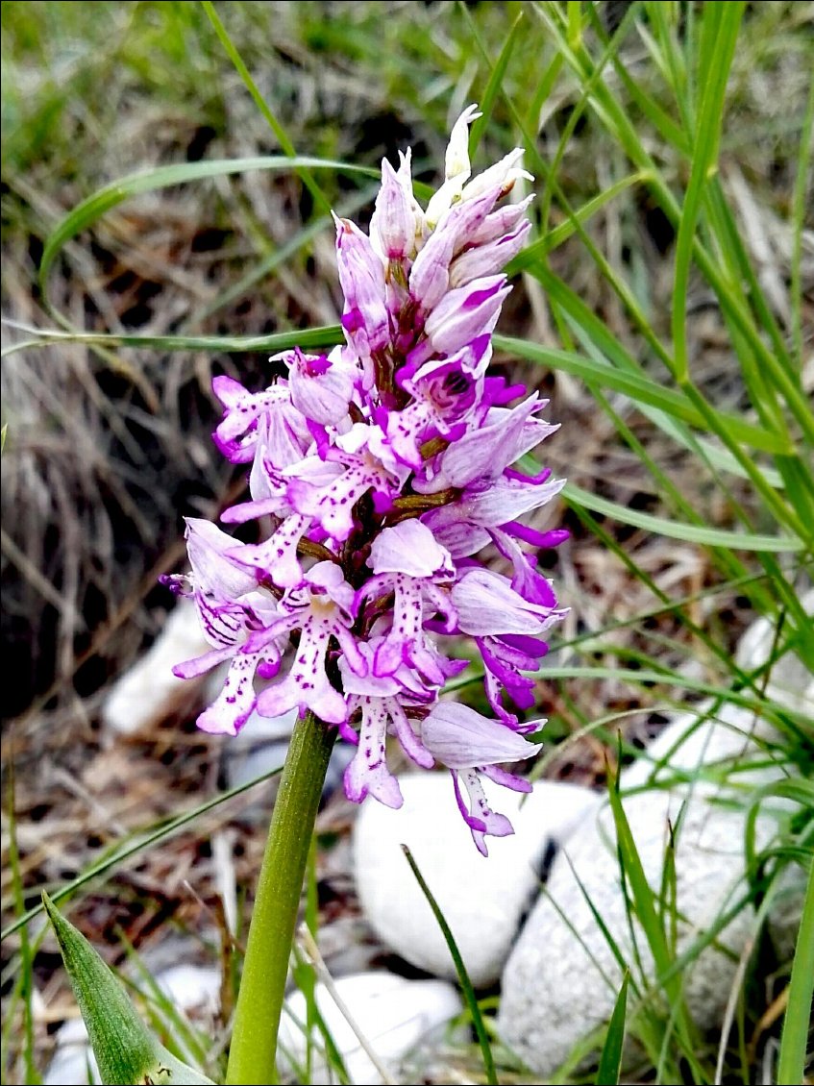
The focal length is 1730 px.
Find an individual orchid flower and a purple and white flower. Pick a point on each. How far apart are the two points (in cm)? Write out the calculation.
Individual orchid flower: at (226, 626), depth ≈ 19.4 cm
Purple and white flower: at (391, 507), depth ≈ 18.6 cm
Difference across the image ≈ 2.3 cm
Depth difference = 19.4 − 18.6 = 0.8 cm
Straight-line distance = √(difference across the image² + depth difference²) = √(2.3² + 0.8²) = 2.4 cm
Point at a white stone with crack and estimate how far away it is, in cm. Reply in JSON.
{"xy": [458, 869], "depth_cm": 30.3}
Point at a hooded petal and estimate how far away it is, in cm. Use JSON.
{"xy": [470, 737], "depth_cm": 19.3}
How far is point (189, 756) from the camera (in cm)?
39.9
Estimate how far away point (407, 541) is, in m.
0.18
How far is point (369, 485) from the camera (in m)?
0.18
